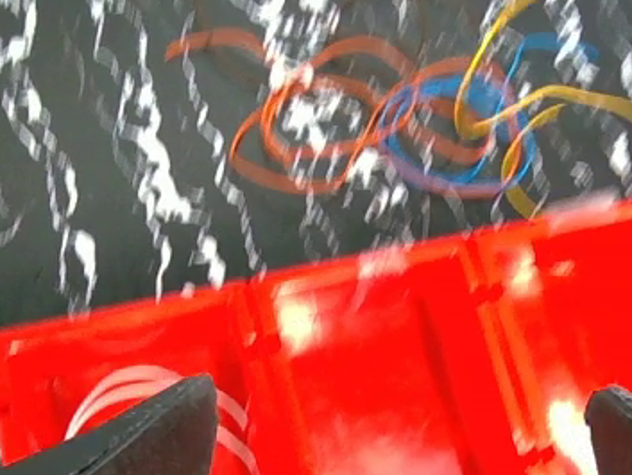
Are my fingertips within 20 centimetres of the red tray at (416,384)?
Nope

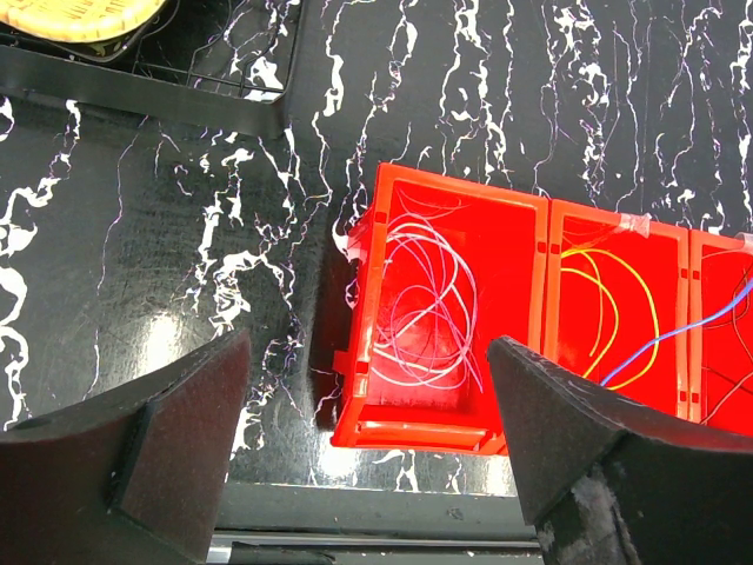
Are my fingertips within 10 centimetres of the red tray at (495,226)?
Nope

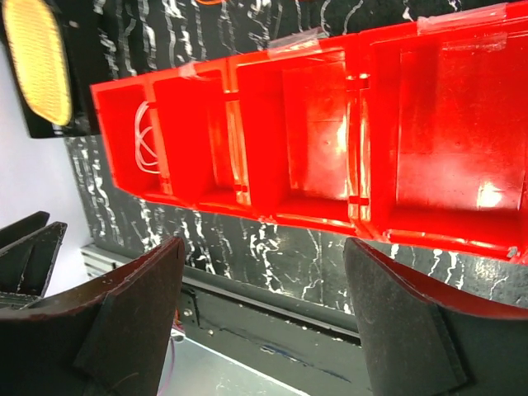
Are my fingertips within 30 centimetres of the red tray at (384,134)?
Yep

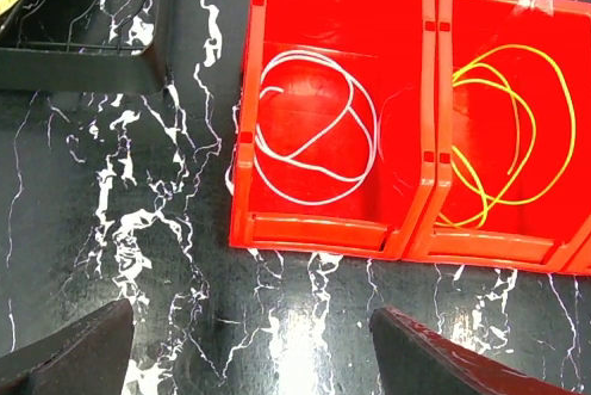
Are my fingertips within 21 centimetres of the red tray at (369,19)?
Nope

